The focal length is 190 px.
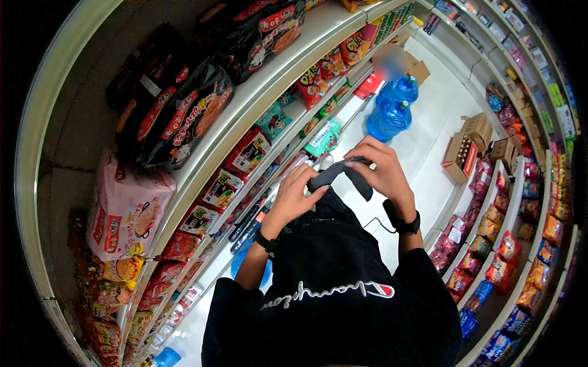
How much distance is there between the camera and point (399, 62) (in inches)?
40.83

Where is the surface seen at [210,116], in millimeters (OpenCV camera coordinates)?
(-161, -122, 305)

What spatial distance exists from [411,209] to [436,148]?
1348mm

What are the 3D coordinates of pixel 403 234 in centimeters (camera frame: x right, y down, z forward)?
(21.7, 10.8, 33.0)

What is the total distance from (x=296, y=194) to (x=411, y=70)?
1.431m

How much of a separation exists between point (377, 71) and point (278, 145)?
100.7 cm

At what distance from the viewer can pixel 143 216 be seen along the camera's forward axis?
0.250m

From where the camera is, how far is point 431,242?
107.4 cm

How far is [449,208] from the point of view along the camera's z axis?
3.551 feet

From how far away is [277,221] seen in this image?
0.382m

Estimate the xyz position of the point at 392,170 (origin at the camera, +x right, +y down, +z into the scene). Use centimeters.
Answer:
(16.0, -2.0, 28.7)

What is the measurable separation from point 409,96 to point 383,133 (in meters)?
0.318

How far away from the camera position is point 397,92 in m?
0.979

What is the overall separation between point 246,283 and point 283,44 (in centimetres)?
52.9

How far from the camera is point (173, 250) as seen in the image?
1.810 ft

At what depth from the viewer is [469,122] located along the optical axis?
1.069 metres

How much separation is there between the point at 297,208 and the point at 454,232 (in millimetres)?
1264

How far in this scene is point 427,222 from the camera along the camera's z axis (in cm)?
132.9
